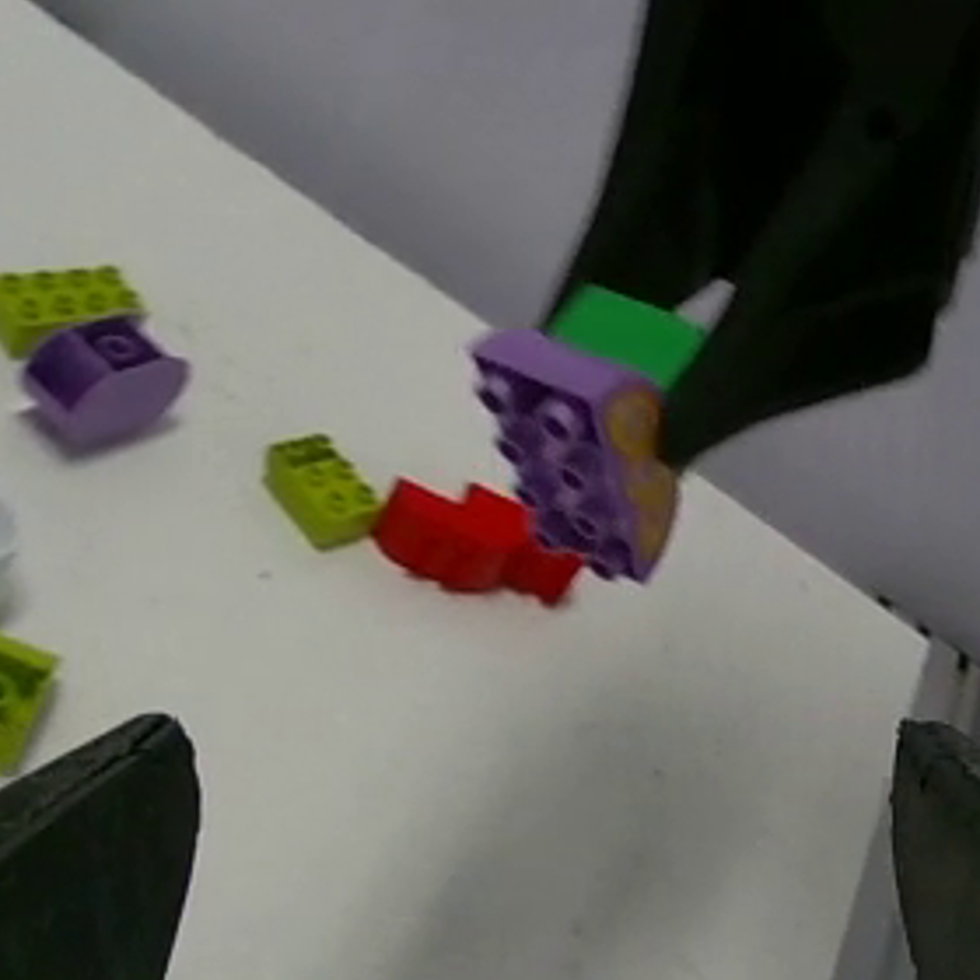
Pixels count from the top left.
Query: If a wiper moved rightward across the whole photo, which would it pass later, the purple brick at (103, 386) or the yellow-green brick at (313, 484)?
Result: The yellow-green brick.
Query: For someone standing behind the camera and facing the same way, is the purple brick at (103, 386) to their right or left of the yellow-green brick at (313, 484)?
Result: Left.
